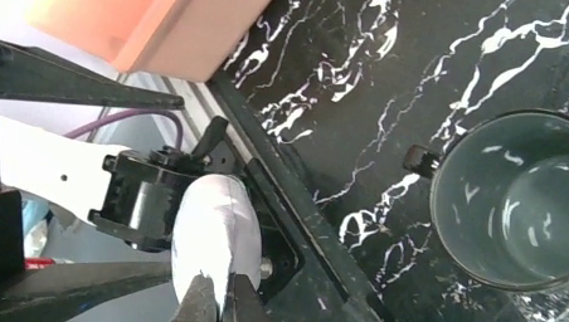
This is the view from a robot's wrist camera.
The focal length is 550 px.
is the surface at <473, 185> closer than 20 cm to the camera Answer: No
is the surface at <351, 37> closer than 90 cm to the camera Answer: Yes
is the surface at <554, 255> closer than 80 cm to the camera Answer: Yes
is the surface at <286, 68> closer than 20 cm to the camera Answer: No
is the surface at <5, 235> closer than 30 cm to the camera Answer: Yes
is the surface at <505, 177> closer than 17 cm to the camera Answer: No
